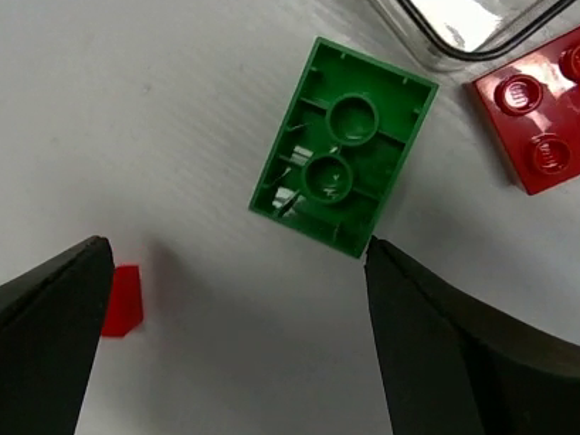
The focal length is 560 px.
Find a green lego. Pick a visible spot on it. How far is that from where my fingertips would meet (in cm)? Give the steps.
Where the fingertips would meet: pixel (237, 253), depth ≈ 14.9 cm
Green lego: pixel (356, 112), depth ≈ 14.1 cm
Forward = object depth - fingertip depth = 14.1 - 14.9 = -0.8 cm
Right of the fingertips ≈ 3.0 cm
Down from the fingertips ≈ -3.6 cm
Distance = sqrt(forward^2 + right^2 + down^2) = sqrt((-0.8)^2 + 3.0^2 + (-3.6)^2) = 4.8 cm
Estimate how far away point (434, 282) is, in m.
0.112
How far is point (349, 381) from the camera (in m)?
0.171
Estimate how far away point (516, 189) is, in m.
0.151
